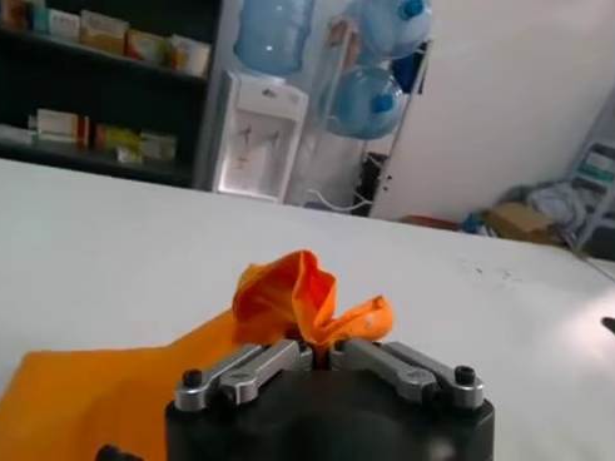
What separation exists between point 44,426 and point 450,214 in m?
2.450

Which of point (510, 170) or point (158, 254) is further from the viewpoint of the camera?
point (510, 170)

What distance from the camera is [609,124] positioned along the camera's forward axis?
2425mm

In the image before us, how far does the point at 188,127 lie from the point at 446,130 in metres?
1.317

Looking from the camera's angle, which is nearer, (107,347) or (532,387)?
(107,347)

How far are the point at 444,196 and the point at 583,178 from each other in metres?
0.886

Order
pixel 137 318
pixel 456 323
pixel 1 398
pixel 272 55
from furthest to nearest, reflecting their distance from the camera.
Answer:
pixel 272 55 → pixel 456 323 → pixel 137 318 → pixel 1 398

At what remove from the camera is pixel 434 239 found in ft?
2.413

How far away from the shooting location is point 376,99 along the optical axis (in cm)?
154.7

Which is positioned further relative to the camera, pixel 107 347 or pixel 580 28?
pixel 580 28

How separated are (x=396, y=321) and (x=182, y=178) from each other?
4.522ft

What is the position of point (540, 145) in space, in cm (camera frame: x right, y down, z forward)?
(133.1, -48.3, 238.4)

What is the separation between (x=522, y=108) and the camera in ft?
7.346

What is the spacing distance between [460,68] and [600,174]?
1.136 meters

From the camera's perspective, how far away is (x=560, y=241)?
2.363 meters

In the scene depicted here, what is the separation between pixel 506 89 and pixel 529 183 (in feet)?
2.071

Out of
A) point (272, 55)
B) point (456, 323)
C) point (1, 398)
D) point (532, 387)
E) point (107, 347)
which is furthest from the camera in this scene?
point (272, 55)

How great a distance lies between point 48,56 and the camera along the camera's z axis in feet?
5.159

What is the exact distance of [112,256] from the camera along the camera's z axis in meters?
0.427

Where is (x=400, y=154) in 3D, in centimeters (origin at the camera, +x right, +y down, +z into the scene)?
(48.7, -39.9, 219.3)

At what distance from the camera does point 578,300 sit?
0.663m

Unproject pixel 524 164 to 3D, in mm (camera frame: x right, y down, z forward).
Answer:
(1257, -381, 2420)

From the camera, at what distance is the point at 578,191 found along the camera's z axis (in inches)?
98.27
